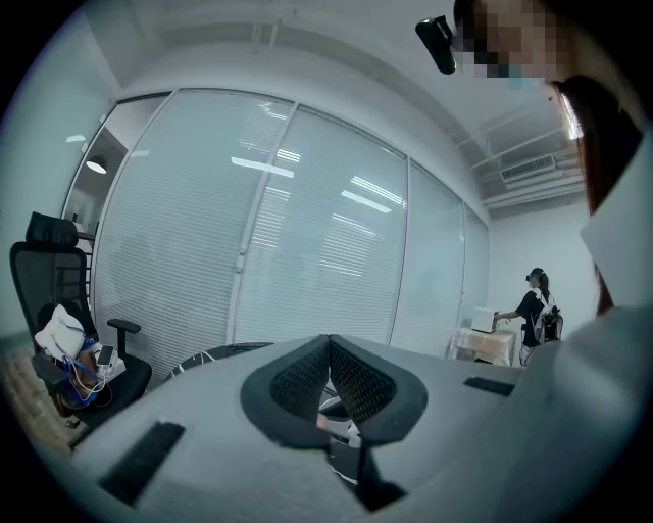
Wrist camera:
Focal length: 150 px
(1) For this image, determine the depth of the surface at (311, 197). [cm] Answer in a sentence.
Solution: From the lens, the surface at (311, 197) is about 88.6 cm away.
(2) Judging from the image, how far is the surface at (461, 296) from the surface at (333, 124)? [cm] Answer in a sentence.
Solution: The vector from the surface at (461, 296) to the surface at (333, 124) has a length of 213.5 cm.
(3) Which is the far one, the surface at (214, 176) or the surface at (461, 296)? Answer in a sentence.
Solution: Given the surface at (214, 176) and the surface at (461, 296), the farther one from the lens is the surface at (461, 296).
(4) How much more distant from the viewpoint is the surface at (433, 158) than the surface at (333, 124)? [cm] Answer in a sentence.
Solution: Relative to the camera, the surface at (433, 158) is deeper than the surface at (333, 124) by 38.7 cm.
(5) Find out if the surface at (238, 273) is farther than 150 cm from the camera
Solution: no
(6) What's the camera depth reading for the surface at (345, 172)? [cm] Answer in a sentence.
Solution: From the look of it, the surface at (345, 172) is 97.0 cm from the camera.
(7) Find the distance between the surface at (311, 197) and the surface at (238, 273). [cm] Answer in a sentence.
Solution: The real-world distance between the surface at (311, 197) and the surface at (238, 273) is approximately 59.6 cm.
